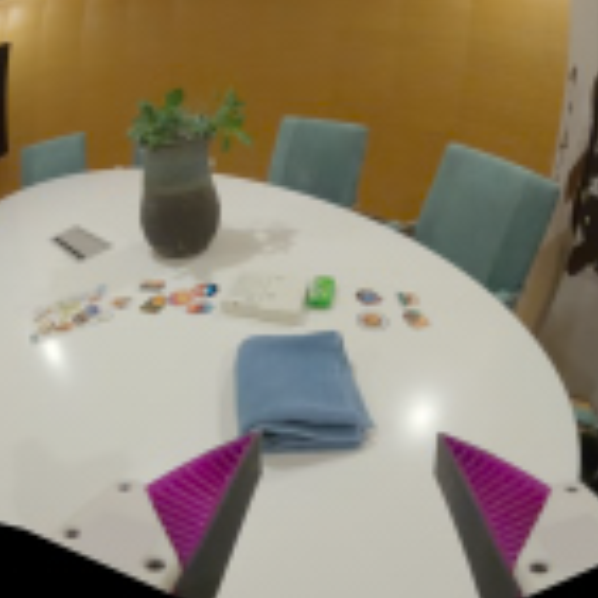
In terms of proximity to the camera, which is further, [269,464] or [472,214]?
[472,214]

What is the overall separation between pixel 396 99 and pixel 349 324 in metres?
2.42

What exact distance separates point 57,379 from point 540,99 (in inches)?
102.08

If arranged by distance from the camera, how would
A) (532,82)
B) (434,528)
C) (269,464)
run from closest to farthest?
(434,528)
(269,464)
(532,82)

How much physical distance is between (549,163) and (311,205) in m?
1.70

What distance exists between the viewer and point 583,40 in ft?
2.57

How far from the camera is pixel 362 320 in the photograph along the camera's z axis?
0.68 meters

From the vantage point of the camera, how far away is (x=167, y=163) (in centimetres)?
73.8

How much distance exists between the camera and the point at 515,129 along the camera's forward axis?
1918mm

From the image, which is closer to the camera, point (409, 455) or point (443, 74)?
point (409, 455)

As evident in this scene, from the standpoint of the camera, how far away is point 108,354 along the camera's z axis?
0.59 meters

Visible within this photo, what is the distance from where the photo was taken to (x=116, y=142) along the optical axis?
122.57 inches

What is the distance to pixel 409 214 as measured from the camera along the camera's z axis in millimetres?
2809

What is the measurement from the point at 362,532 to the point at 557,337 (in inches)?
50.76

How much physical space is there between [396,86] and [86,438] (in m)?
2.82

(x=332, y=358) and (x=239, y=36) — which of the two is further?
(x=239, y=36)

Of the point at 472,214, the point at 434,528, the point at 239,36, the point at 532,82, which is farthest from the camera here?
the point at 239,36

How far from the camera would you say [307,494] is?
1.306ft

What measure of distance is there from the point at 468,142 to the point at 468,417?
2339mm

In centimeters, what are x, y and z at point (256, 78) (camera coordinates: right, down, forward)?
(-42.9, -189.0, 279.1)

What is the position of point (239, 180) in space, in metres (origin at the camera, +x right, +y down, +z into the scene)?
(-0.253, -0.482, 1.458)

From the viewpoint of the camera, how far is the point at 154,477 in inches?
15.99

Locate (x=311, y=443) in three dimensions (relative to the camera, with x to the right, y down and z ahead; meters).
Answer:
(0.012, 0.180, 0.441)
